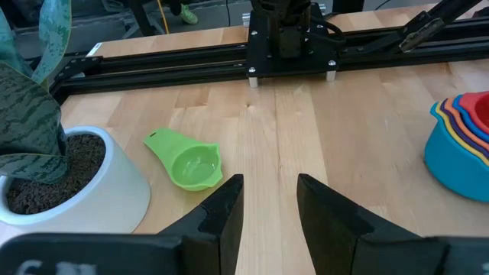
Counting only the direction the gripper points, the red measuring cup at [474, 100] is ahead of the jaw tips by 3.8 inches.
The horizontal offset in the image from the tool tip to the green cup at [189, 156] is 2.8 inches to the left.
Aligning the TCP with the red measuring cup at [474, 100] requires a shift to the right.
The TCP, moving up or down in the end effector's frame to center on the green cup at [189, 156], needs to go 2.0 inches down.
